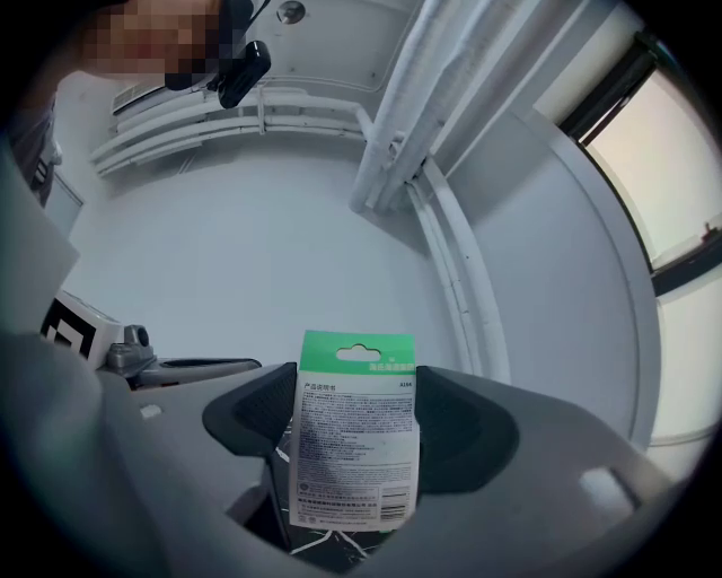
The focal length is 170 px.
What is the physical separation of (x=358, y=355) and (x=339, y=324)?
845mm

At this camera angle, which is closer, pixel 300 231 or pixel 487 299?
pixel 487 299

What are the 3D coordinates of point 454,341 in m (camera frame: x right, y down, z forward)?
(0.643, 0.376, 1.050)

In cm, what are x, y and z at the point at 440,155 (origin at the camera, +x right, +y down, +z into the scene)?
(49.2, -80.3, 83.2)

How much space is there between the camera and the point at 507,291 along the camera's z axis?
0.675 m

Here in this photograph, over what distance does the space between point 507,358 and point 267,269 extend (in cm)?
123.5

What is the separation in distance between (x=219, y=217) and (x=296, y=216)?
535 mm

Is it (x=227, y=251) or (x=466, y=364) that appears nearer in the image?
(x=466, y=364)

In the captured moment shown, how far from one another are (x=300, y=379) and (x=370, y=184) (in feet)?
3.724

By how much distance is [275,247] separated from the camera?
944 millimetres

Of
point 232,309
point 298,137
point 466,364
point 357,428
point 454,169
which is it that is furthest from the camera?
point 298,137

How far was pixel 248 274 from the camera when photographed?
85.3 cm

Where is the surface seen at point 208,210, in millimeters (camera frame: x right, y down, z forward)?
(-1056, -529, 891)

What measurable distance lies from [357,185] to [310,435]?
1.191 meters

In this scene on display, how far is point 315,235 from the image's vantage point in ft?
3.408

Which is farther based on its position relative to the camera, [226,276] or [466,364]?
[226,276]

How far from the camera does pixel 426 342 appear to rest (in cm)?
101.2

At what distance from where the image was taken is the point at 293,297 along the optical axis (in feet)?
2.906

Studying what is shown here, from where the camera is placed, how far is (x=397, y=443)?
0.068 meters

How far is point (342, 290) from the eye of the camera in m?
0.973

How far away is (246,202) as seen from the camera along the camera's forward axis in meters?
0.987

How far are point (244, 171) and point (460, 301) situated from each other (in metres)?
1.770

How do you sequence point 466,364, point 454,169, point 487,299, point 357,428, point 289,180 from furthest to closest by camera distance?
point 289,180, point 454,169, point 466,364, point 487,299, point 357,428
